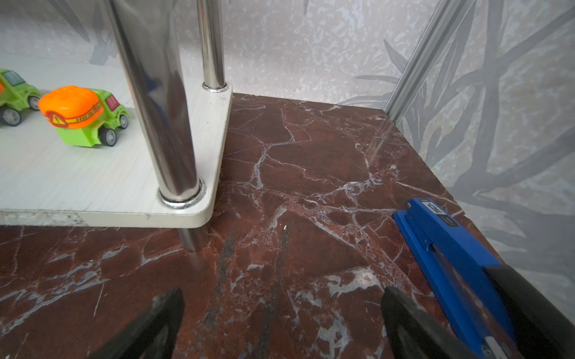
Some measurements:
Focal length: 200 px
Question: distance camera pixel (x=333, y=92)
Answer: 44.4 cm.

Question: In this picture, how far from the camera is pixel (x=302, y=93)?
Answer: 44.1 cm.

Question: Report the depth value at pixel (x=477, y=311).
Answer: 17.3 cm.

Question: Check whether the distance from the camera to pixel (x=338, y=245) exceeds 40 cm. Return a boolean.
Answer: False

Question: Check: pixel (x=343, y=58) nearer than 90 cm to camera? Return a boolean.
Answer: True

